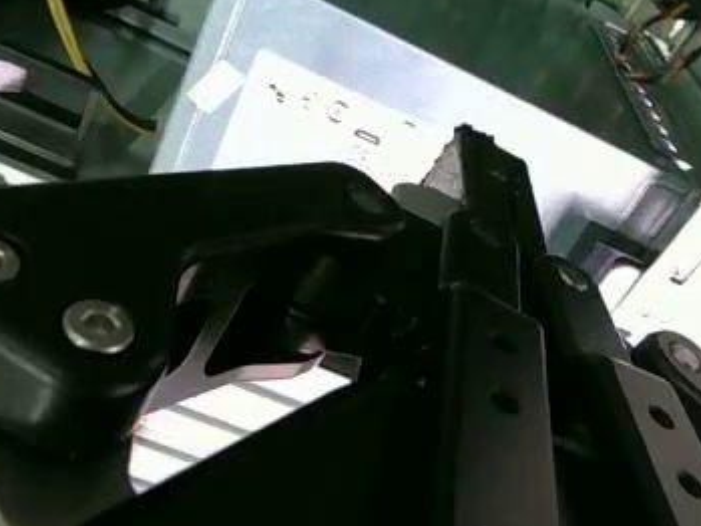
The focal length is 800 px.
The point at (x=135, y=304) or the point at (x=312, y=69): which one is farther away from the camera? the point at (x=312, y=69)
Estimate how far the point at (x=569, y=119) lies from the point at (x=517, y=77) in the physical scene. about 20 mm
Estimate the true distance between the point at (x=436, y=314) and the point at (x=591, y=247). about 136 mm
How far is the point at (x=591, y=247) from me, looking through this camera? about 224 mm
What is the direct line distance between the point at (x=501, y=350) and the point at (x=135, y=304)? about 41 mm
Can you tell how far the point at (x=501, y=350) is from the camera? about 93 mm
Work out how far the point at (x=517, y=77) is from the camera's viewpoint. about 222 mm
